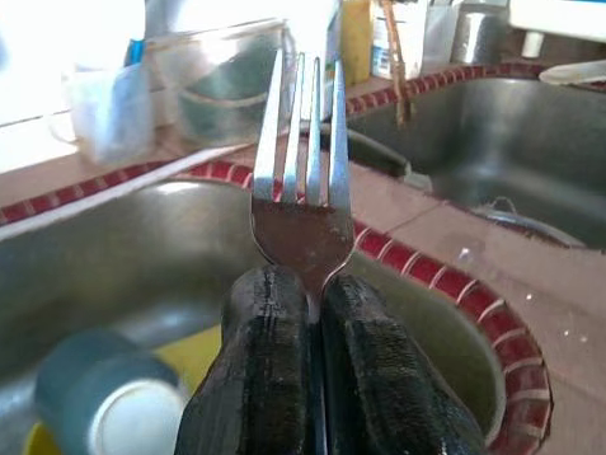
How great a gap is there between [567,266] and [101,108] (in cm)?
34.1

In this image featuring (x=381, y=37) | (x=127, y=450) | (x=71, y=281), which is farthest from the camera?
(x=381, y=37)

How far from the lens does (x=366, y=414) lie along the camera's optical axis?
6.1cm

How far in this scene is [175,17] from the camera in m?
0.471

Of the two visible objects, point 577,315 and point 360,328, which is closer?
point 360,328

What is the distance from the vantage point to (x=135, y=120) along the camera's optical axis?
0.409 metres

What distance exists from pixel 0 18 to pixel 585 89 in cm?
64.4

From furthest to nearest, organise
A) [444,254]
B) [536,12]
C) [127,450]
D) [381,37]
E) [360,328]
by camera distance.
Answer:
1. [536,12]
2. [381,37]
3. [444,254]
4. [127,450]
5. [360,328]

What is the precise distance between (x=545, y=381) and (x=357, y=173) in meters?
0.226

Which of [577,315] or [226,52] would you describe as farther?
[226,52]

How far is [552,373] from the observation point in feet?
0.770

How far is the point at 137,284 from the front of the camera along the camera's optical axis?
43.0cm

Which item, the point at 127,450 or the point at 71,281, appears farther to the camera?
the point at 71,281

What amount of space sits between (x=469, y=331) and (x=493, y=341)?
17mm

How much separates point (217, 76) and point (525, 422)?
313mm

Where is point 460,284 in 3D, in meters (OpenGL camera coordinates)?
(0.089, -0.032, -0.296)

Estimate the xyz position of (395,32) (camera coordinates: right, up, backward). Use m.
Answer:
(0.106, 0.225, -0.609)

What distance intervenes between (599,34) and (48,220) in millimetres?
648

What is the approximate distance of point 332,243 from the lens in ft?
0.385

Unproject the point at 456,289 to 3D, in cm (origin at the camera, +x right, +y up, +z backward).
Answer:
(8.7, -3.5, -29.4)

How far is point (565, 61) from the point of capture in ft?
2.358

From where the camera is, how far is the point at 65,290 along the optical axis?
389 millimetres

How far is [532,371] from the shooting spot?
237 millimetres
